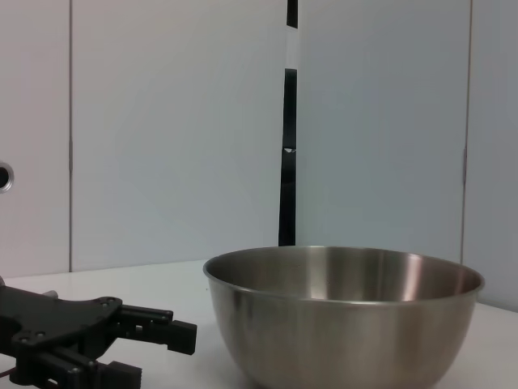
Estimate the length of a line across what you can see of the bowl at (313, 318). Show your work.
Physical span ~ 18.9 cm
Opposite edges: (217, 317), (470, 317)
Apparent span = 470 - 217 = 253 px
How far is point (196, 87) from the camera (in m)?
0.872
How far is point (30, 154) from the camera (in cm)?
74.1
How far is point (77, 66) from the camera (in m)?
0.764
